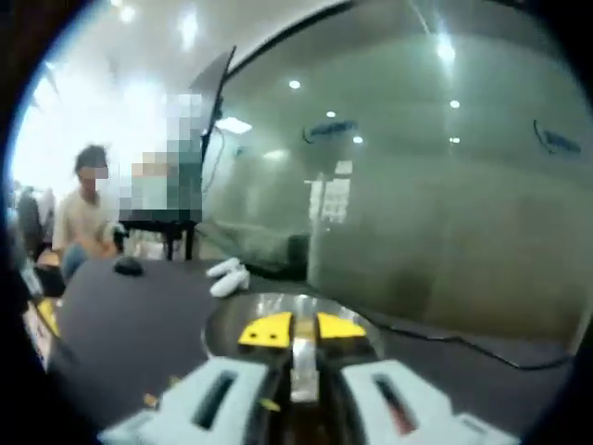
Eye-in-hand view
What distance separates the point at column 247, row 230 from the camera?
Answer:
Approx. 929 mm
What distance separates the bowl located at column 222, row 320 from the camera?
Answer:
Approx. 208 mm
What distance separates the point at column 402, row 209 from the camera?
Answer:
Approx. 456 mm
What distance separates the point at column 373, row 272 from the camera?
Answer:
Approx. 509 mm
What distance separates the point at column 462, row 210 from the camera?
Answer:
Approx. 342 mm
